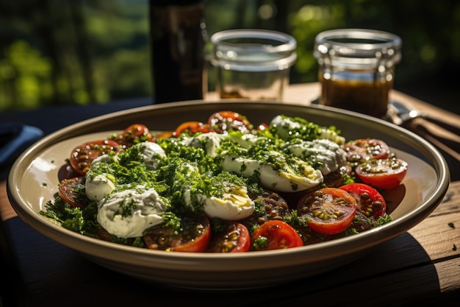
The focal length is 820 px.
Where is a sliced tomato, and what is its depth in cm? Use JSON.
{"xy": [182, 238], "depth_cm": 50.8}
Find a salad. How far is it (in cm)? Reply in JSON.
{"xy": [225, 185], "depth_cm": 55.3}
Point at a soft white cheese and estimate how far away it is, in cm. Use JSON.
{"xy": [274, 175], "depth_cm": 57.5}
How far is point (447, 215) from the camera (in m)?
0.63
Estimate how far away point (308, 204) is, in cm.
56.6
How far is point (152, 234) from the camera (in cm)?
51.4
